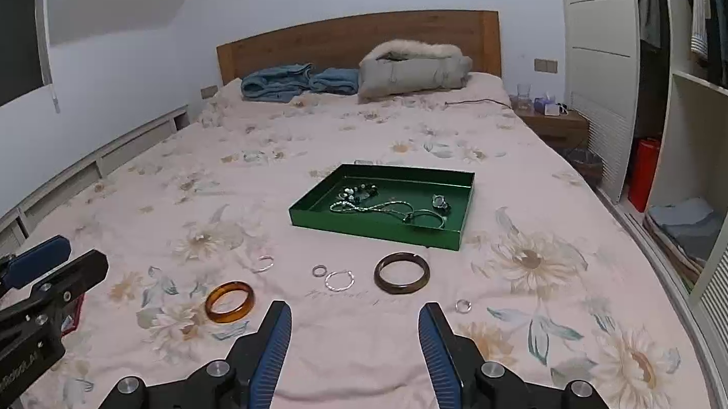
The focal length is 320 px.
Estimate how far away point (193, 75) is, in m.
2.023
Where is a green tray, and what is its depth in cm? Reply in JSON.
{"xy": [414, 185], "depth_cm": 64.6}
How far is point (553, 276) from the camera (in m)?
0.363
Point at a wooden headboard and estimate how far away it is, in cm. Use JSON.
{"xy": [335, 43], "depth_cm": 171.3}
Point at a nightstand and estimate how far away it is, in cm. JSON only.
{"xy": [567, 130], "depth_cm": 136.5}
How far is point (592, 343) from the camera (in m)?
0.257
